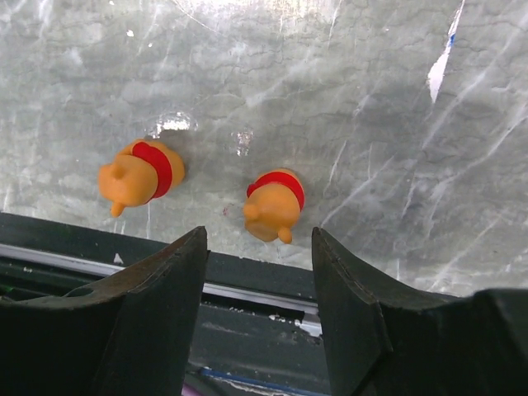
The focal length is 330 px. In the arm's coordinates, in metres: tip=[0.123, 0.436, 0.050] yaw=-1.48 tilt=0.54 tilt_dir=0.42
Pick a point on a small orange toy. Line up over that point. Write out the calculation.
Small orange toy: pixel (274, 205)
Spot straight below the gripper: (259, 236)
Offset right in the picture: about 0.009 m
Offset up in the picture: about 0.018 m
Picture right, in the arm's axes = (cos(yaw), sin(yaw)) = (cos(-1.48), sin(-1.48)) = (0.091, -0.996)
Picture up, in the arm's axes = (-sin(yaw), cos(yaw)) = (0.996, 0.091)
Move = offset right * picture right + offset up * picture up = 0.009 * (0.091, -0.996) + 0.018 * (0.996, 0.091) = (0.019, -0.007) m
Target = tip + move = (0.123, 0.436) + (0.019, -0.007) = (0.142, 0.429) m
Distance to move = sqrt(0.019^2 + (-0.007)^2) = 0.02025 m
Already lined up (within 0.02 m)? 0.02025 >= 0.02, so no
